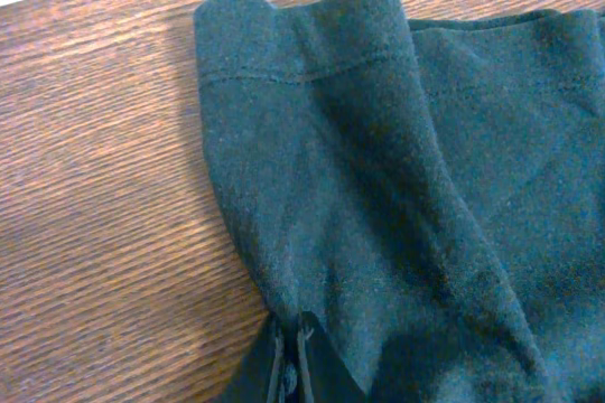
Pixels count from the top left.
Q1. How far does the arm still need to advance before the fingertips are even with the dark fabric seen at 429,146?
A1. 3.5 cm

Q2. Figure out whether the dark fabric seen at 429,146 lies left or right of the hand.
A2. right

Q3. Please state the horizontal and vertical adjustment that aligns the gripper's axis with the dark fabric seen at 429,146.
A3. 4.2 cm right / 3.9 cm up

